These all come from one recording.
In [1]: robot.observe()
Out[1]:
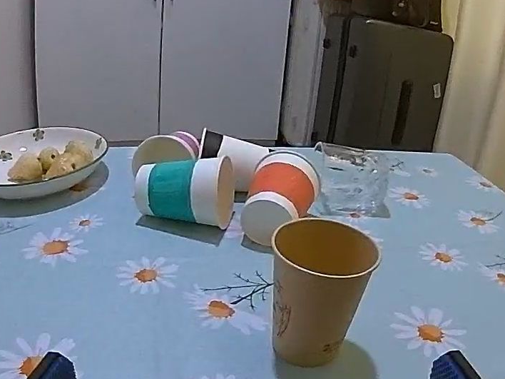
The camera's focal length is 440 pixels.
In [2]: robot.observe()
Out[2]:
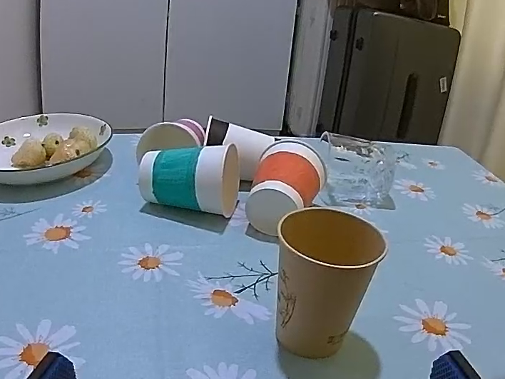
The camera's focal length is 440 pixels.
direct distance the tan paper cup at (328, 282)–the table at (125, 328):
15 cm
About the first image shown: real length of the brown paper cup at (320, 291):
10 cm
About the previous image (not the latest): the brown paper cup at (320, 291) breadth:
6 cm
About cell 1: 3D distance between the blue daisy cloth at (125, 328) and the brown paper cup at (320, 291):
15 cm
